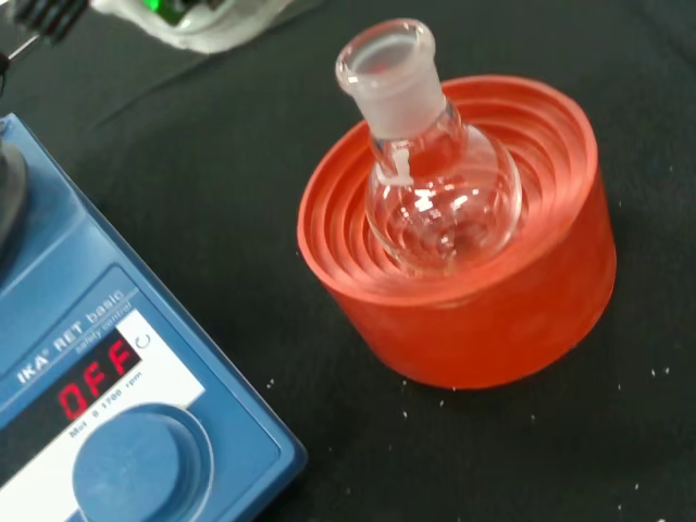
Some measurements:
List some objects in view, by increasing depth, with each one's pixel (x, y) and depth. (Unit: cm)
red flask stand: [504, 320]; 18.4 cm
clear glass flask: [444, 196]; 19.5 cm

